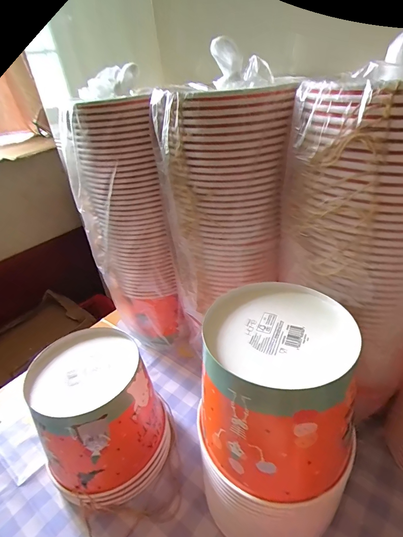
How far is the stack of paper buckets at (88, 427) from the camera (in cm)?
40.2
